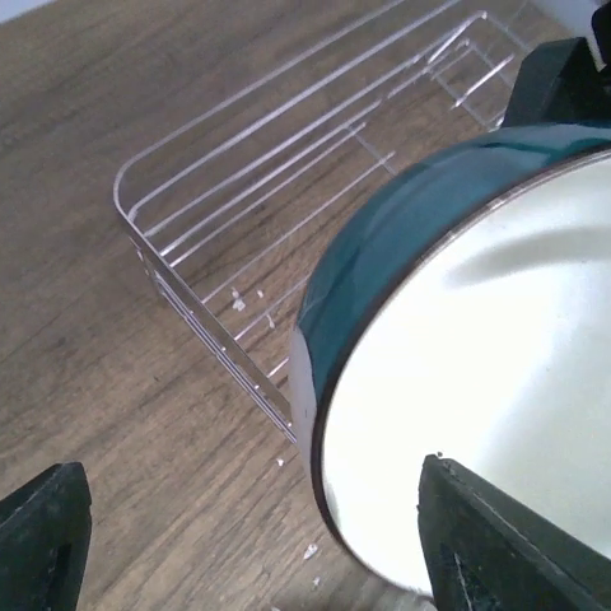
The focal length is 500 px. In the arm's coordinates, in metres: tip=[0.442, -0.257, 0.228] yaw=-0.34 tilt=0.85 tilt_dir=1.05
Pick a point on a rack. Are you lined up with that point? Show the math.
Rack: at (233, 204)
Where the gripper would land if lowered vertically: (183, 510)
Gap right in the picture: about 0.028 m
Gap up in the picture: about 0.208 m
Picture right, in the arm's axes = (cos(yaw), sin(yaw)) = (cos(-0.34), sin(-0.34)) = (0.943, -0.333)
Picture up, in the arm's axes = (-sin(yaw), cos(yaw)) = (0.333, 0.943)
Move = gap right * picture right + gap up * picture up = 0.028 * (0.943, -0.333) + 0.208 * (0.333, 0.943) = (0.096, 0.187) m
Target = tip + move = (0.442, -0.257) + (0.096, 0.187) = (0.538, -0.070) m
Length of the move = sqrt(0.096^2 + 0.187^2) = 0.210 m
Lined up (within 0.02 m)? 0.210 >= 0.02, so no
